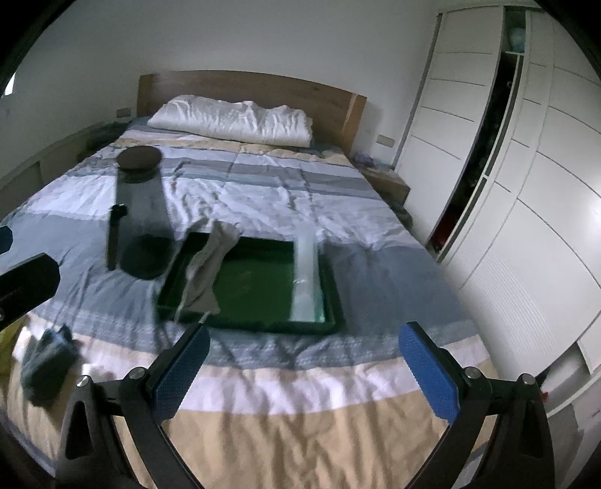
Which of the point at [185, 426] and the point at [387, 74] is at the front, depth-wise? The point at [185, 426]
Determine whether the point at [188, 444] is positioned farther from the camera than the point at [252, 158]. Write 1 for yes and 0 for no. 0
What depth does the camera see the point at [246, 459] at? 8.7 inches
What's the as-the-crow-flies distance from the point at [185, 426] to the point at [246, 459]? 3.7 inches
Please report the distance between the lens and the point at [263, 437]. 10.0 inches
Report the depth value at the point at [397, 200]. 69.0 inches
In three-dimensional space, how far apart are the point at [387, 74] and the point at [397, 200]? 42.7 inches
